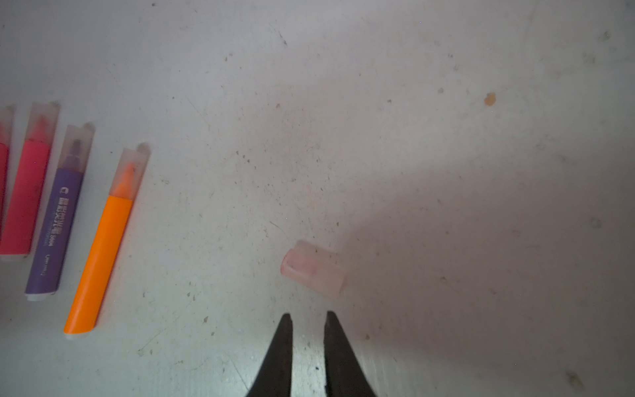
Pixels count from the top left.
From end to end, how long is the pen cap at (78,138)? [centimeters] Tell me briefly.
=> Best guess, 3.6 cm.
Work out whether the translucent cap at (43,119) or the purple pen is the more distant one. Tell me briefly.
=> The translucent cap is further.
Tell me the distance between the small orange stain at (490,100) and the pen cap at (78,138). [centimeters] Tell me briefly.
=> Just about 32.4 cm.
